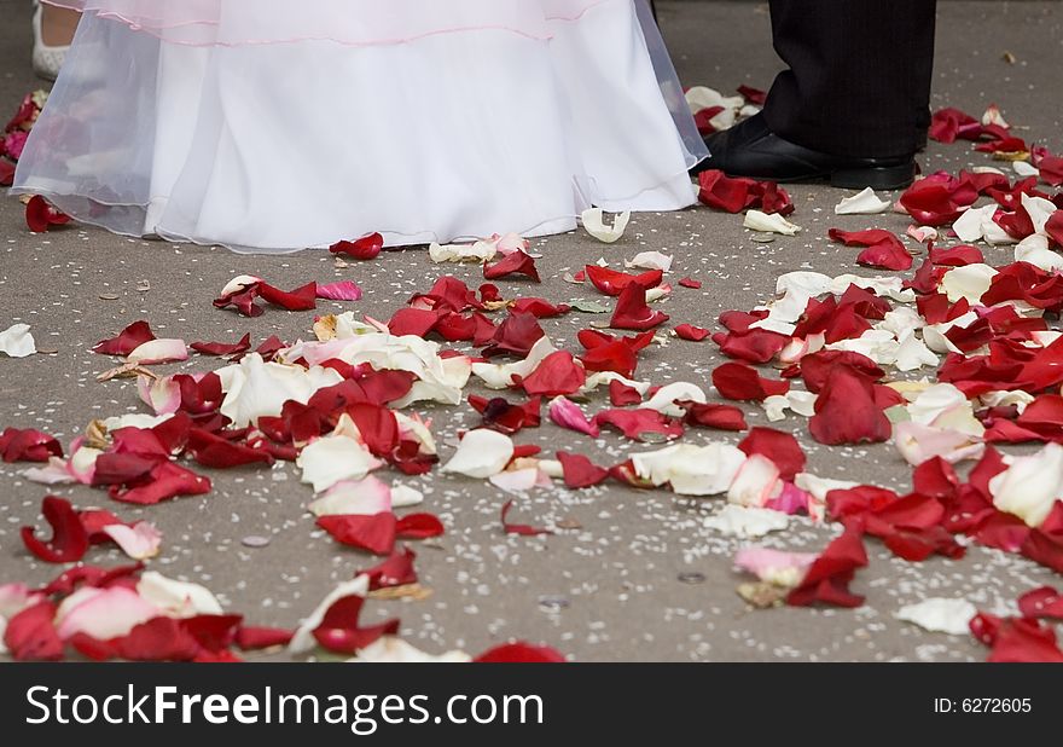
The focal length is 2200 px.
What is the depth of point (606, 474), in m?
1.77
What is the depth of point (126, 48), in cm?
247.9
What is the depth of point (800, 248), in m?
2.41
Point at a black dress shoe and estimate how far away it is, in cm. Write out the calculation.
Pixel: (799, 160)
Opposite edges: (707, 143), (915, 177)
Span in pixels = √((915 − 707)² + (177 − 143)²) = 211 px
True span ≈ 26.0 cm
Depth = focal length × true span / span in pixels = 2200 × 26.0 / 211 = 271.1 cm
